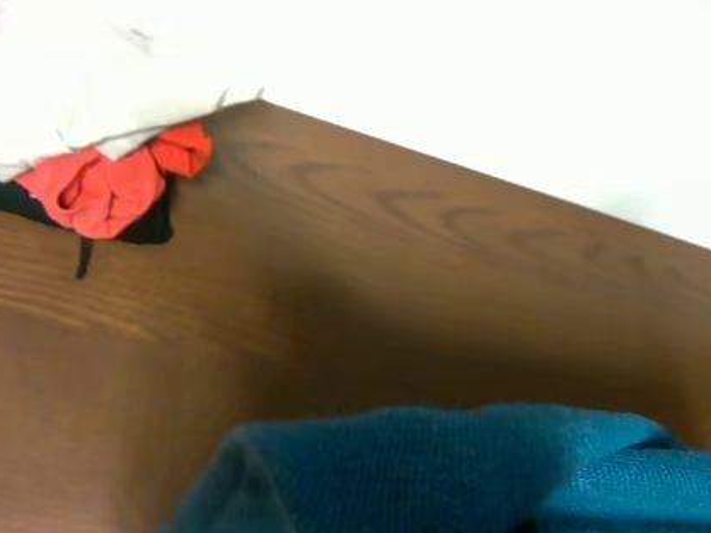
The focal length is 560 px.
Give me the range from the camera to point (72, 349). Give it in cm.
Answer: 52.7 centimetres.
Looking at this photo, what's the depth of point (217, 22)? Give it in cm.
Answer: 65.3 centimetres.
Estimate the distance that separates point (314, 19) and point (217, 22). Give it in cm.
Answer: 11.1 centimetres.
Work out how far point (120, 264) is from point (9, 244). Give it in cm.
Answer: 9.4 centimetres.
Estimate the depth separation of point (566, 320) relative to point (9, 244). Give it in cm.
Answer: 15.7 centimetres.
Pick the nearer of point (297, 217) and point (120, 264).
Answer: Point (120, 264).
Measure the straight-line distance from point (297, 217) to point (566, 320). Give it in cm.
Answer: 37.7 centimetres.
